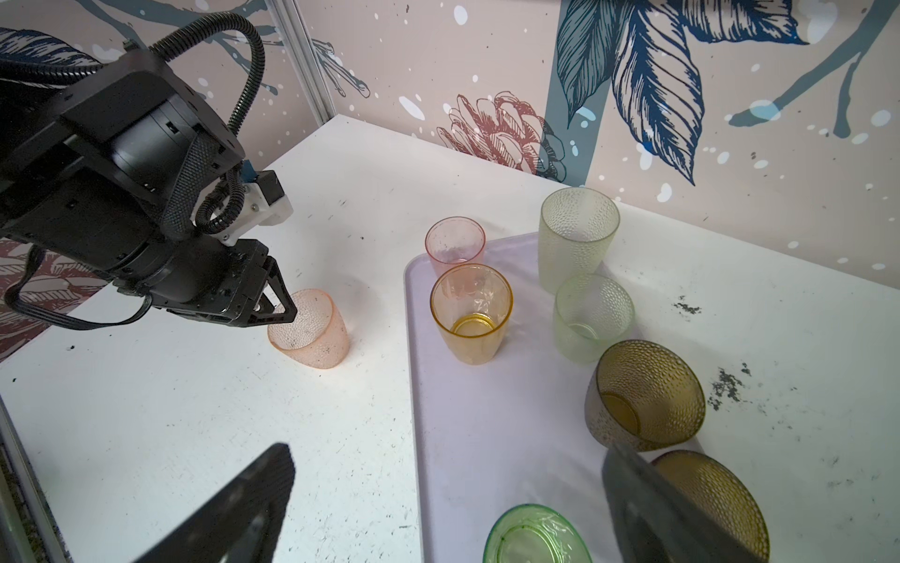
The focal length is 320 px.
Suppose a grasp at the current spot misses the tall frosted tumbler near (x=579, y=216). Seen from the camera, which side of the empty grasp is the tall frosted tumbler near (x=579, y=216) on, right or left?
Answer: Right
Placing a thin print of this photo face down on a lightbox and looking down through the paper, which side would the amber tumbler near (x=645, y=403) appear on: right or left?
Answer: Left
